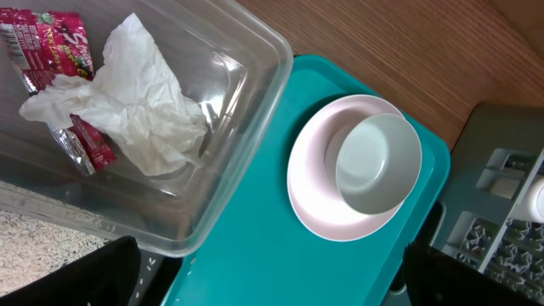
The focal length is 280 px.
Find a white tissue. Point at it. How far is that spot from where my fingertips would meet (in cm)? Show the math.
Where the fingertips would meet: at (270, 251), depth ≈ 9.5 cm
White tissue: at (133, 103), depth ≈ 24.1 cm
Ahead = object depth − fingertip depth = 24.1 − 9.5 = 14.6 cm
Right of the fingertips ≈ -12.2 cm
Down from the fingertips ≈ -7.8 cm
Distance = √(ahead² + right² + down²) = √(14.6² + (-12.2)² + (-7.8)²) = 20.6 cm
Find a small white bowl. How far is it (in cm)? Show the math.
Pixel: (378, 161)
Edge pixels: (362, 213), (395, 114)
Apparent size = √((395 − 362)² + (213 − 114)²) = 104 px
Physical size ≈ 12.6 cm
Distance from the camera = focal length × physical size ÷ apparent size = 280 × 12.6 ÷ 104 = 33.9 cm
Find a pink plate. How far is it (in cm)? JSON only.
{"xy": [325, 215], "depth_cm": 35.9}
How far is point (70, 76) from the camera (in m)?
0.230
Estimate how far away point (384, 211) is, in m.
0.333
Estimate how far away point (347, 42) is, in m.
0.333
